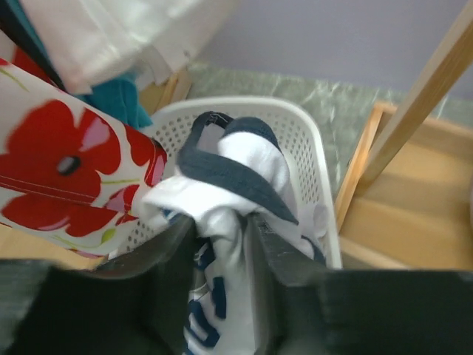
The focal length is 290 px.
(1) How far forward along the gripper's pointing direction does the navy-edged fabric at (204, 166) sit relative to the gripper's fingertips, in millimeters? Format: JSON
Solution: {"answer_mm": 10}
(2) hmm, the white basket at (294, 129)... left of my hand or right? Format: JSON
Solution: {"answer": "right"}
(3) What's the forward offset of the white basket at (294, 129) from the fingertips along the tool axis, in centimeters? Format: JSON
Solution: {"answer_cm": 22.6}
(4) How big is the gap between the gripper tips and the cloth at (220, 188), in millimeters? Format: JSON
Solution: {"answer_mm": 22}
